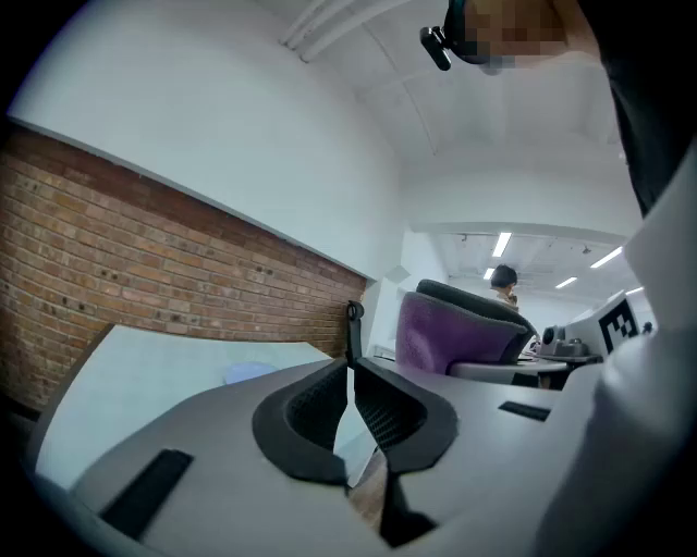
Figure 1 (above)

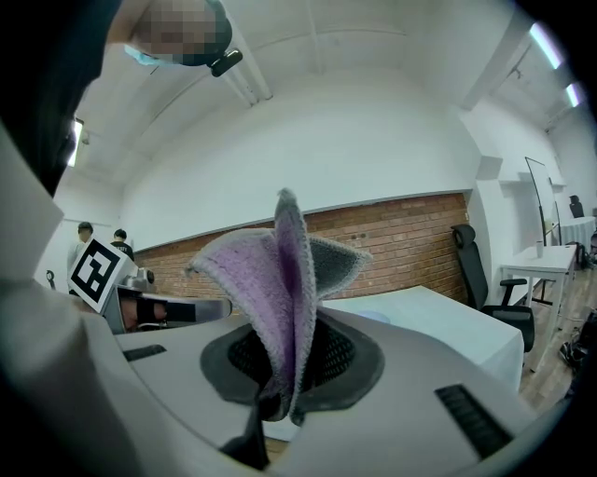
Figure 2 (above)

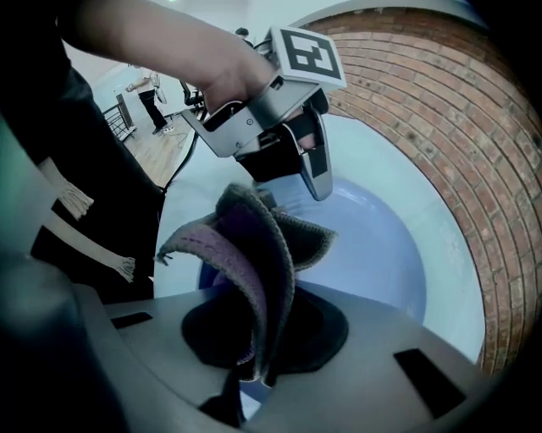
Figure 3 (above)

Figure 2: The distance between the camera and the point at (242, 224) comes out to 104.6 cm.
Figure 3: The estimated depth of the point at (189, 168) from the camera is 19.5 cm.
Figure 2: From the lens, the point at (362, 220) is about 98.9 cm away.
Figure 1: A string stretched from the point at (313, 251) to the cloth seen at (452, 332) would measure 106.4 cm.
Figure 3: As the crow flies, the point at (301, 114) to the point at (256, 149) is 5.2 cm.
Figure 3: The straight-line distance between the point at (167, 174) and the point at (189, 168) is 138.2 cm.
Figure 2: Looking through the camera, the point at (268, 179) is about 102.6 cm away.
